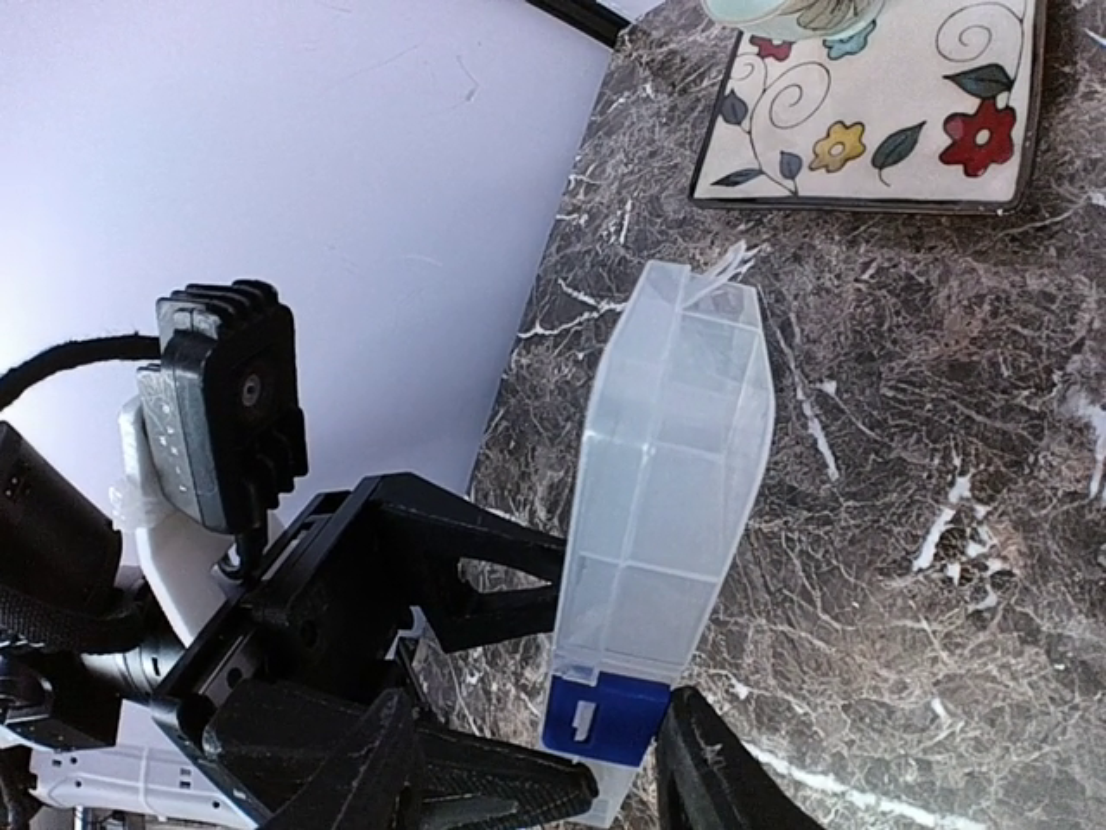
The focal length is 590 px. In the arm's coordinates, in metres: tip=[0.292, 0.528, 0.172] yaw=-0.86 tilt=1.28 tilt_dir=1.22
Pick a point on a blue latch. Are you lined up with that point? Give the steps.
Blue latch: at (605, 721)
Going straight down, the gripper lands at: (562, 717)
Offset right in the picture ≈ 0.007 m
Offset up in the picture ≈ -0.001 m
Picture right, in the arm's axes = (cos(yaw), sin(yaw)) = (cos(-0.86), sin(-0.86)) = (0.652, -0.758)
Picture up, in the arm's axes = (-sin(yaw), cos(yaw)) = (0.758, 0.652)
Move = offset right · picture right + offset up · picture up = 0.007 · (0.652, -0.758) + (-0.001) · (0.758, 0.652) = (0.004, -0.006) m
New position = tip + move = (0.292, 0.528) + (0.004, -0.006) = (0.296, 0.522) m
Distance to move = √(0.004² + (-0.006)²) = 0.007 m
Lined up (within 0.02 m)? 0.007 < 0.02, so yes
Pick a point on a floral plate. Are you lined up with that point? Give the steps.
Floral plate: at (908, 113)
Going straight down, the gripper lands at: (562, 717)
Offset right in the picture ≈ 0.088 m
Offset up in the picture ≈ 0.222 m
Picture right, in the arm's axes = (cos(yaw), sin(yaw)) = (cos(-0.86), sin(-0.86)) = (0.652, -0.758)
Picture up, in the arm's axes = (-sin(yaw), cos(yaw)) = (0.758, 0.652)
Move = offset right · picture right + offset up · picture up = 0.088 · (0.652, -0.758) + 0.222 · (0.758, 0.652) = (0.226, 0.078) m
New position = tip + move = (0.292, 0.528) + (0.226, 0.078) = (0.518, 0.606) m
Distance to move = √(0.226² + 0.078²) = 0.239 m
Lined up (within 0.02 m)? 0.239 ≥ 0.02, so no
